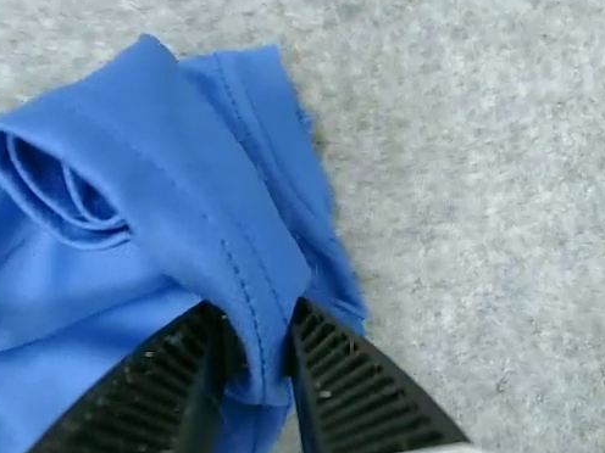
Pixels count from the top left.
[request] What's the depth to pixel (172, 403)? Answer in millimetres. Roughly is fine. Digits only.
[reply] 93
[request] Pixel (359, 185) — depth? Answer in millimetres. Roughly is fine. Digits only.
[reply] 238
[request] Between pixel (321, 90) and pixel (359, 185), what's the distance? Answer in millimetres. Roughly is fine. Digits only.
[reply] 44
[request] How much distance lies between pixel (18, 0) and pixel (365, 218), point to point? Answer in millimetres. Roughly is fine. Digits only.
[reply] 162
